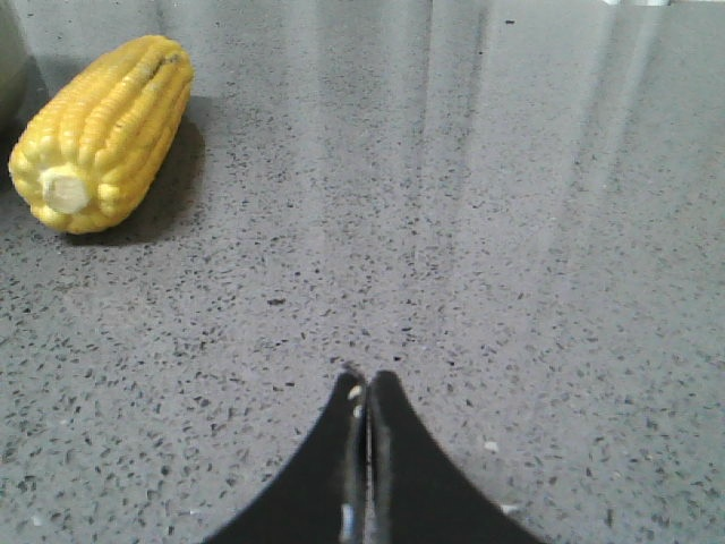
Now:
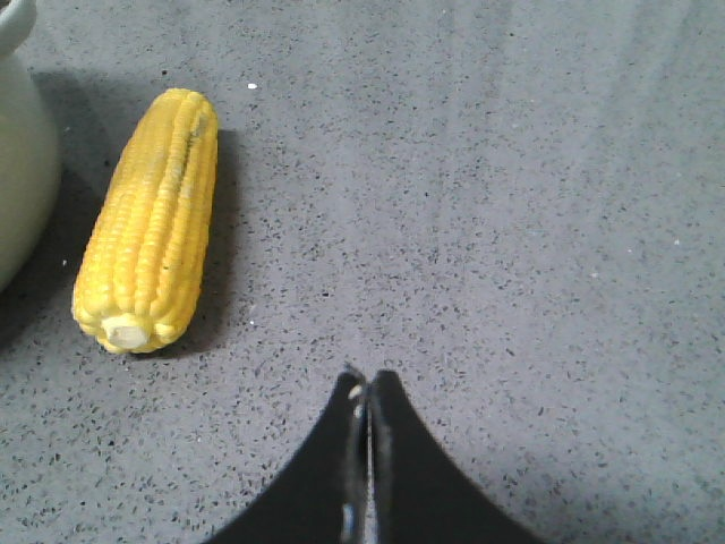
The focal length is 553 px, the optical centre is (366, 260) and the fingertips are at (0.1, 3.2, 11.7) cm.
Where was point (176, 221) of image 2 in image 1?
[136, 102]
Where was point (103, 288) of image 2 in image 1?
[47, 130]
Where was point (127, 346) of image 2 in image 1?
[64, 209]
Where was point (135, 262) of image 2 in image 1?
[87, 114]
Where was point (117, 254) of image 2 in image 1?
[68, 106]
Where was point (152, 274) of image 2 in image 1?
[103, 125]
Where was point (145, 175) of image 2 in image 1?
[111, 67]
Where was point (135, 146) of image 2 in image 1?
[105, 56]
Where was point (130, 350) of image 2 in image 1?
[67, 223]
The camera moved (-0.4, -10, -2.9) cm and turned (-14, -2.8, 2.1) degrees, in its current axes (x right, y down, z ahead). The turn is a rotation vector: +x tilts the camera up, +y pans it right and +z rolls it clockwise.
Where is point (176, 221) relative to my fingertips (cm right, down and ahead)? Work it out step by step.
Same point in image 1: (136, 102)
Lens distortion: small
Without the rotation = (136, 102) rotated by (14, 2.8, -2.1) degrees = (136, -44)
Disparity in y = -44 - 221 = -265 px
Pixels from centre = -44 - 260 = -304 px
Depth = (focal length · move down - pixels from centre · move ahead) / disparity = (553 · (-10) - (-304) · (-2.9)) / (-265) = (-5530 - 881.6) / (-265) = -6411.6 / (-265) = 24.2 cm
Right of the camera = (x - centre x) · depth / focal length = (176 - 366) · 24.2 / 553 = -8.3 cm
Down from the camera = (y - centre y) · depth / focal length = (221 - 260) · 24.2 / 553 = -1.7 cm
Offset = (right, down, depth) - fingertips = (-8.3, -1.7, 24.2) - (0.1, 3.2, 11.7) = (-8.4, -4.9, 12.5) cm
Between the fingers? no
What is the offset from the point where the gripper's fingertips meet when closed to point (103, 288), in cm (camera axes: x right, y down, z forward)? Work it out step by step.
Same point in image 1: (47, 130)
Lens distortion: small
Without the rotation = (47, 130) rotated by (14, 2.8, -2.1) degrees = (48, -6)
Disparity in y = -6 - 288 = -294 px
Pixels from centre = -6 - 260 = -266 px
Depth = (focal length · move down - pixels from centre · move ahead) / disparity = (553 · (-10) - (-266) · (-2.9)) / (-294) = (-5530 - 771.4) / (-294) = -6301.4 / (-294) = 21.4 cm
Right of the camera = (x - centre x) · depth / focal length = (103 - 366) · 21.4 / 553 = -10.2 cm
Down from the camera = (y - centre y) · depth / focal length = (288 - 260) · 21.4 / 553 = 1.1 cm
Offset = (right, down, depth) - fingertips = (-10.2, 1.1, 21.4) - (0.1, 3.2, 11.7) = (-10.3, -2.1, 9.7) cm
Between the fingers? no
